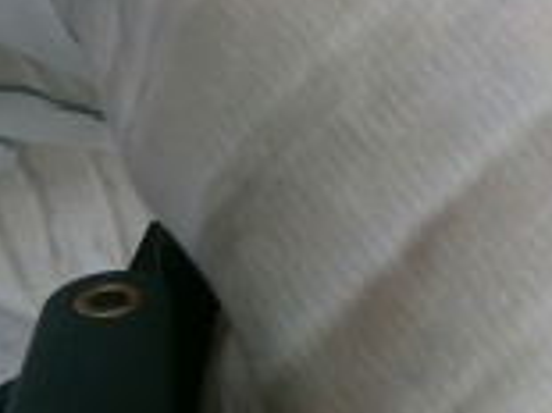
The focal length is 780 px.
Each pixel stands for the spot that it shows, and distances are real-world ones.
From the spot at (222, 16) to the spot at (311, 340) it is 2.9 centimeters.
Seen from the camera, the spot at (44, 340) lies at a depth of 7.8 centimeters.
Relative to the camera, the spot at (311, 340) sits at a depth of 6.4 centimeters.
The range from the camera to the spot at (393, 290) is 6.0 centimeters.
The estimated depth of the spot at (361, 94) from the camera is 6.2 centimeters.
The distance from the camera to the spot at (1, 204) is 16.3 centimeters.
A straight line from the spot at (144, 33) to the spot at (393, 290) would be 3.5 centimeters long.
